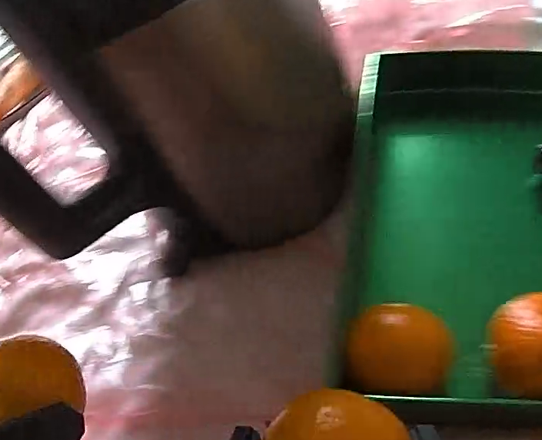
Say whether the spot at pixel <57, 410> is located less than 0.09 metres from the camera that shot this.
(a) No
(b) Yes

a

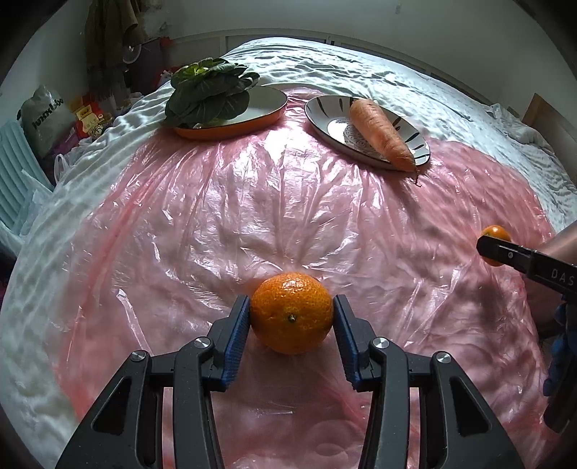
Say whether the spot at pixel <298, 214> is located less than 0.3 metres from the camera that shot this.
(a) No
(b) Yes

b

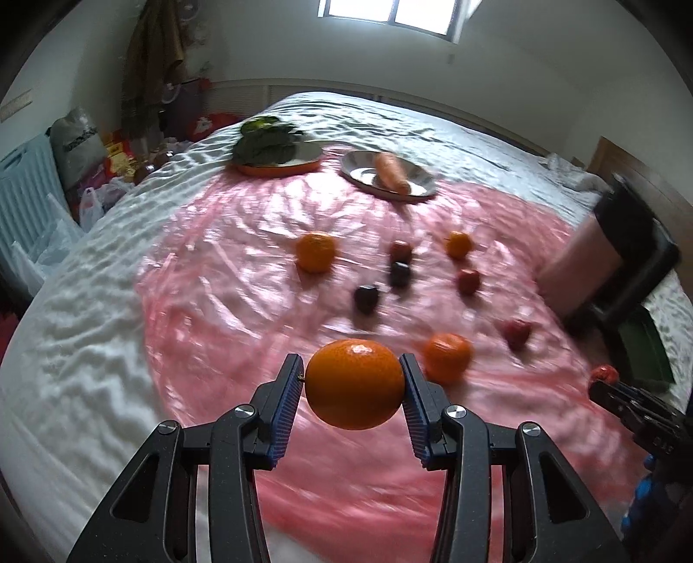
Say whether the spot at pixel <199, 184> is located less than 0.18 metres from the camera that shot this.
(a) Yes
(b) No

b

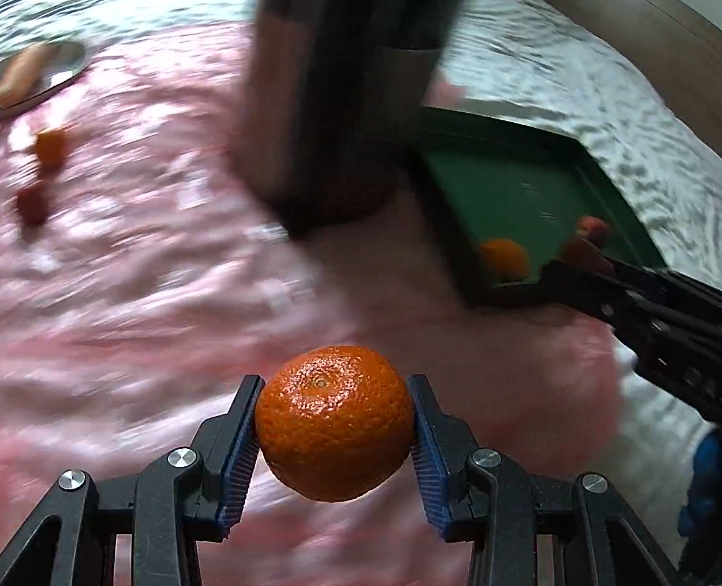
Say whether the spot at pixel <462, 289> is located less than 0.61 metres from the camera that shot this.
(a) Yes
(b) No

a

